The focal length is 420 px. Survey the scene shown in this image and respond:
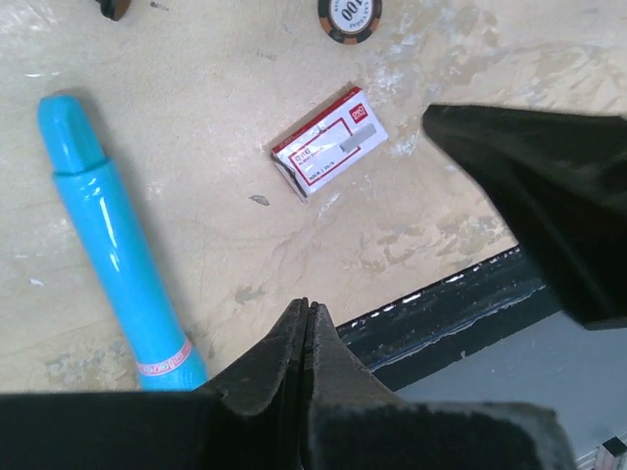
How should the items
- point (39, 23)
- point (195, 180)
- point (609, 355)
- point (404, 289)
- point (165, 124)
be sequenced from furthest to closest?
point (609, 355) > point (404, 289) > point (195, 180) > point (165, 124) > point (39, 23)

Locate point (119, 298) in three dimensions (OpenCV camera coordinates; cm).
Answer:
(-11.5, 3.8, 25.4)

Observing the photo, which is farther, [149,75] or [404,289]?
[404,289]

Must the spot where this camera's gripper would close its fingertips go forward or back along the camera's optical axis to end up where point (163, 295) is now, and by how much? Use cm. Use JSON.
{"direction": "forward", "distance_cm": 12.1}

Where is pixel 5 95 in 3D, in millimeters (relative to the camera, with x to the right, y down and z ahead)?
(-154, -70, 217)

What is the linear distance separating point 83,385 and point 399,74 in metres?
0.315

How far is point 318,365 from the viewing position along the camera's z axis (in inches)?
3.38

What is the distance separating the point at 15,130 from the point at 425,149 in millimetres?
255

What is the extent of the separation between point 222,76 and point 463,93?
170 mm

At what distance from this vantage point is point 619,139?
0.076m

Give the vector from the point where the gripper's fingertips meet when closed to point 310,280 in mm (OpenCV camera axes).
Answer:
(-1, 11, 187)

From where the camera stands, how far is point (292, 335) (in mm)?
105

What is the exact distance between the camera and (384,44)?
10.40 inches

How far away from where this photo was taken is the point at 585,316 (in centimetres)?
11.2

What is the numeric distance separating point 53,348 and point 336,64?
0.266m

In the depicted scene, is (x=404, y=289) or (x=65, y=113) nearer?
(x=65, y=113)

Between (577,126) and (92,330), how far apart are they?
30.7 cm

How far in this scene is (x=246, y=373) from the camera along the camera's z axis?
0.272 ft

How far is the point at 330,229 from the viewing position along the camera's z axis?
31.9 cm

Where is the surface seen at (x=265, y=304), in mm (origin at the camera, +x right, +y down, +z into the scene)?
(-38, 54, 331)

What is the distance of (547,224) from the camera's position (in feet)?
0.358

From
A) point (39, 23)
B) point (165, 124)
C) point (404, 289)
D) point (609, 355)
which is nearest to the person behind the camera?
point (39, 23)

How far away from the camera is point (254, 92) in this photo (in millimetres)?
254

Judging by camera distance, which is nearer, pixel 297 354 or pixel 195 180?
pixel 297 354

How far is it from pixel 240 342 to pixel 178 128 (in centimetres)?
17.6

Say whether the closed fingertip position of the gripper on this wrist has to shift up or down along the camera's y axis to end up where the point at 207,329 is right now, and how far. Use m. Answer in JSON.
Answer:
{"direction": "down", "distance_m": 0.047}

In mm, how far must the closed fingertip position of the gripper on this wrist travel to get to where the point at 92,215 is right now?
145
